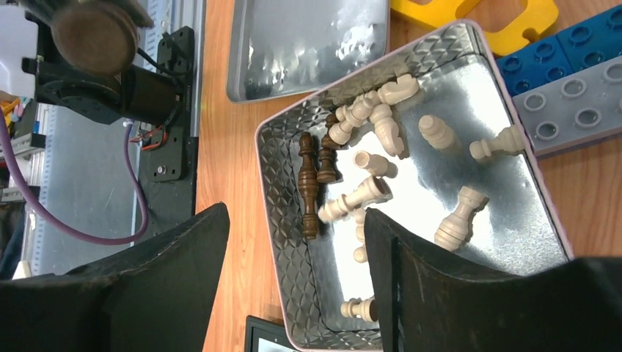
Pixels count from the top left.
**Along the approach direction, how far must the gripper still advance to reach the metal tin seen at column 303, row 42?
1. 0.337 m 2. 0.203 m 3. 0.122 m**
2.

